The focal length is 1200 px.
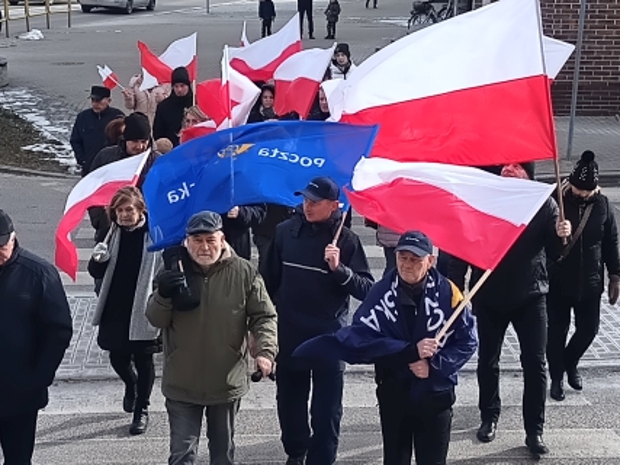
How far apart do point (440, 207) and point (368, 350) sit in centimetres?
101

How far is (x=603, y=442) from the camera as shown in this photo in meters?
7.19

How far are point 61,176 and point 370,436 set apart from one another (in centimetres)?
917

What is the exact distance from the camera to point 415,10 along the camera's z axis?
32.8 m

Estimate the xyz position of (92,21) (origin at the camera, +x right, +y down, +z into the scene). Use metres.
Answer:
(-6.64, -6.44, 36.48)

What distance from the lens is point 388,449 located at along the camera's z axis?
588cm

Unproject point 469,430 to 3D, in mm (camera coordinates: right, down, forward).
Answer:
(979, 1215, 7375)

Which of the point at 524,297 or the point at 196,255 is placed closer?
the point at 196,255

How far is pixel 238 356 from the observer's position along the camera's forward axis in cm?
584

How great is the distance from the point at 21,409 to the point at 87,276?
5.13m

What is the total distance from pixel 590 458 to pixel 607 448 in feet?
0.71

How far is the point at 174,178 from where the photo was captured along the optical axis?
6616 mm

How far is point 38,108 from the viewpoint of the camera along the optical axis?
19825 millimetres

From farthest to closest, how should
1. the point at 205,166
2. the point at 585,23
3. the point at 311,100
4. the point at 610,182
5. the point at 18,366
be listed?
1. the point at 585,23
2. the point at 610,182
3. the point at 311,100
4. the point at 205,166
5. the point at 18,366

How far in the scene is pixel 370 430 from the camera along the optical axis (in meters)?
7.38

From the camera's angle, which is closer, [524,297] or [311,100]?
[524,297]

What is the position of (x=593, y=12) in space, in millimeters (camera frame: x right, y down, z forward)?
(4405, -3423, 18758)

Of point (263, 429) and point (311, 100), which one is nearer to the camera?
point (263, 429)

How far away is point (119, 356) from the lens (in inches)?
286

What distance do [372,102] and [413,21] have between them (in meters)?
27.0

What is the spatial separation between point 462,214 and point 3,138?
12246 millimetres

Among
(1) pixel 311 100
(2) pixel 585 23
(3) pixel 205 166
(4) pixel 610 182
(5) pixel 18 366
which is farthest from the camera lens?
(2) pixel 585 23

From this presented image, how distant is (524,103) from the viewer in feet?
21.4
